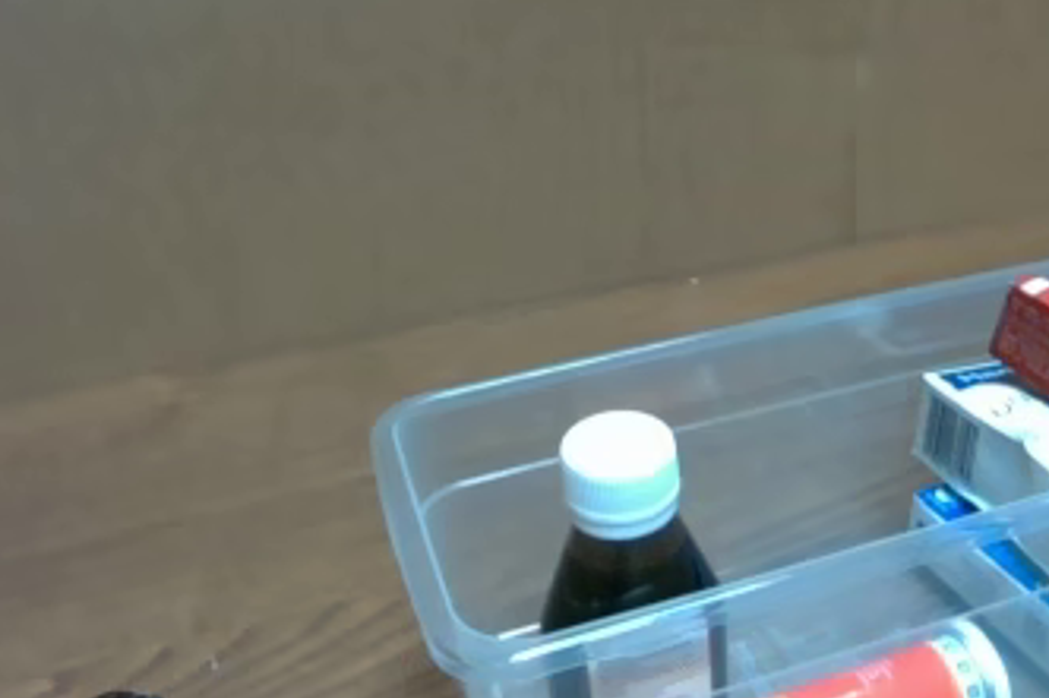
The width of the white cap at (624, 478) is 2.8 centimeters.
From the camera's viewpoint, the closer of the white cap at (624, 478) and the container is the white cap.
